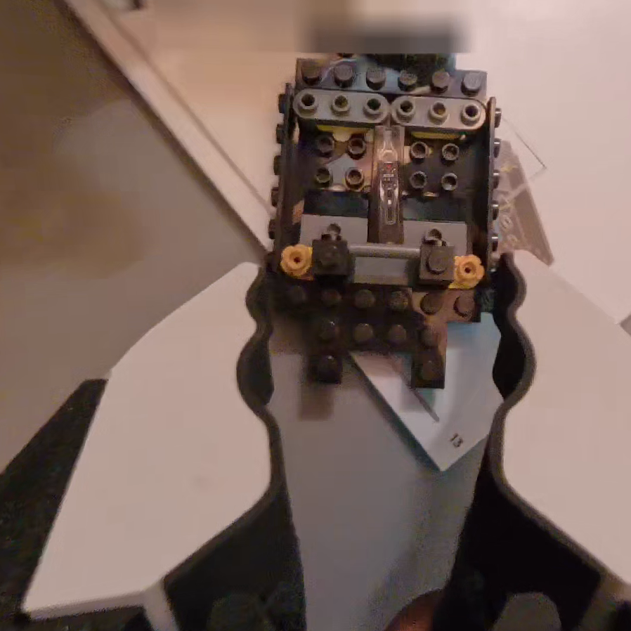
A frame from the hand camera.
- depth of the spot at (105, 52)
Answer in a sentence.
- From where the picture was taken, the spot at (105, 52) is about 16.1 cm away.
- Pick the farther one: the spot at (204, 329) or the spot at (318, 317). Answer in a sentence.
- Of the spot at (204, 329) and the spot at (318, 317), the more distant from the viewpoint is the spot at (318, 317).
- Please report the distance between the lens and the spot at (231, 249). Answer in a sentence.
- Along the camera's viewing axis, the spot at (231, 249) is 15.2 cm out.
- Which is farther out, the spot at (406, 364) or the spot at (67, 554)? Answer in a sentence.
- Looking at the spot at (406, 364) and the spot at (67, 554), the one further back is the spot at (406, 364).
